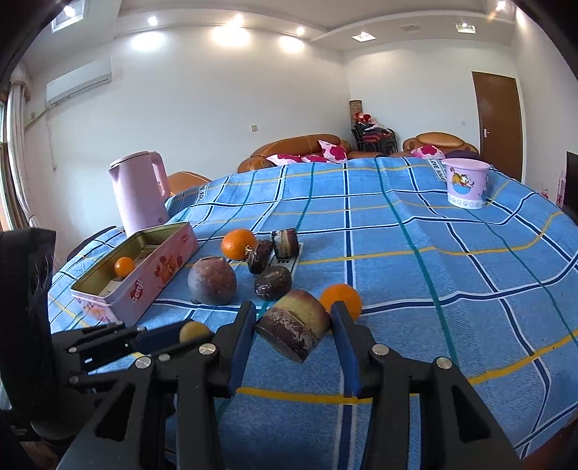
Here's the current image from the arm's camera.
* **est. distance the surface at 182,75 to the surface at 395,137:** 12.0 feet
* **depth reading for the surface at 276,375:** 0.4 feet
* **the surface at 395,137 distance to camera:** 11.4 feet
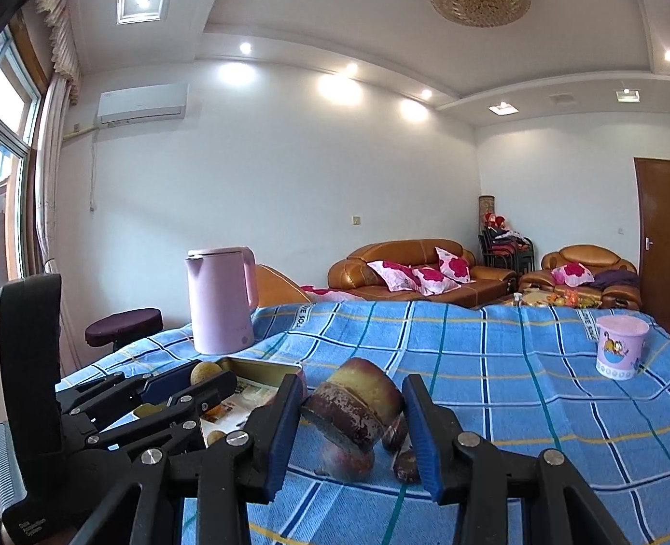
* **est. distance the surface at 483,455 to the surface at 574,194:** 14.7 feet
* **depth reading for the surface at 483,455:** 0.2 feet
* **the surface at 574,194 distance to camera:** 9.8 feet
